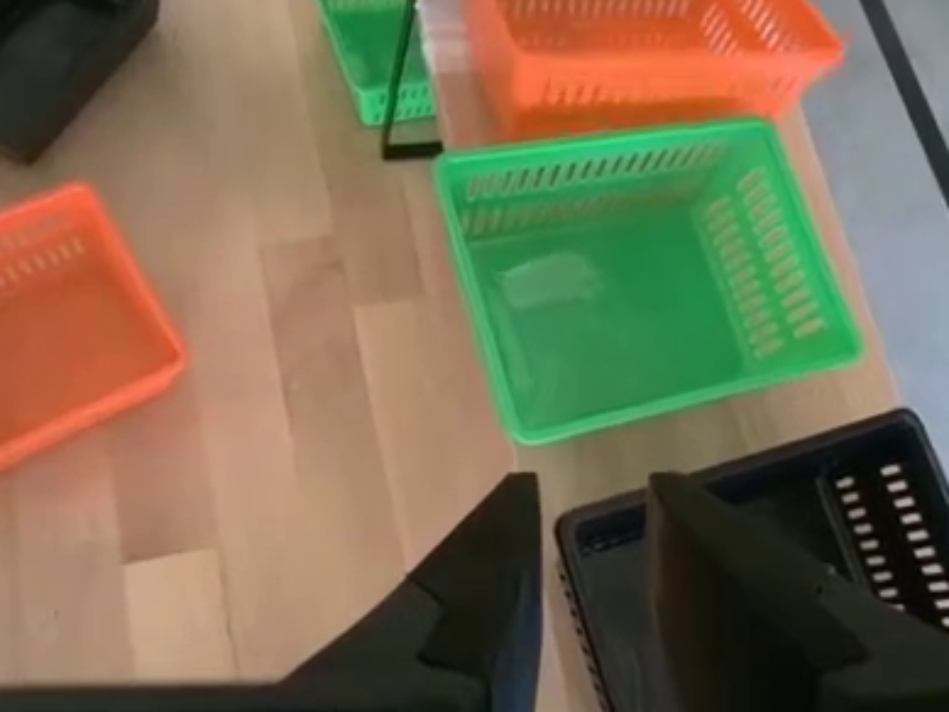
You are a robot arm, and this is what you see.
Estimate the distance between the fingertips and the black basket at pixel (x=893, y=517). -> approx. 26.1cm
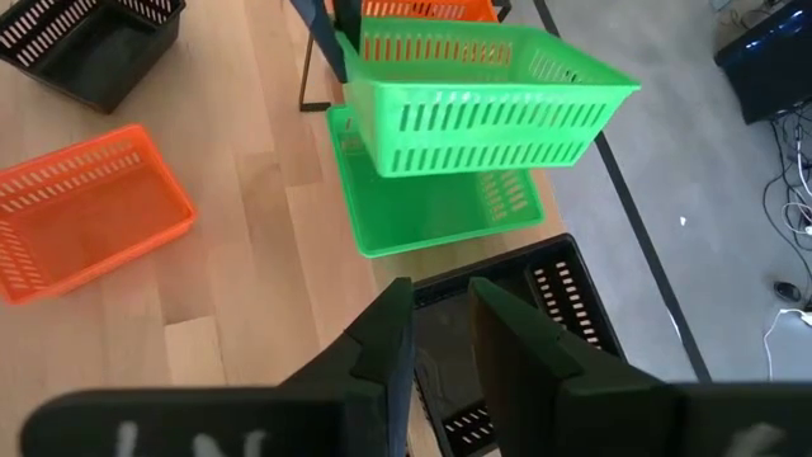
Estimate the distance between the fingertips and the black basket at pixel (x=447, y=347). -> approx. 22.9cm
